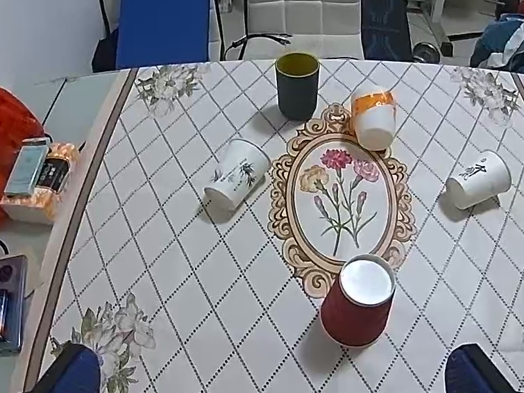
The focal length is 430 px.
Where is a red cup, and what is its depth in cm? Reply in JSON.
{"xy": [355, 311], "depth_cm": 44.4}
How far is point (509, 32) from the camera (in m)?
1.577
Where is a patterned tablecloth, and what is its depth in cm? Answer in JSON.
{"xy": [198, 306], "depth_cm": 55.6}
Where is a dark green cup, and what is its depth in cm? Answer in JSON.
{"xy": [297, 87], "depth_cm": 66.8}
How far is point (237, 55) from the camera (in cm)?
138.8
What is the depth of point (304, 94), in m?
0.683
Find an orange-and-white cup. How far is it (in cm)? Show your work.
Pixel: (373, 118)
Endpoints: (373, 89), (373, 152)
Apparent size = 152 − 89 = 63 px
Actual size ≈ 10.4 cm
Depth = focal length × actual size ÷ apparent size = 430 × 10.4 ÷ 63 = 71.0 cm
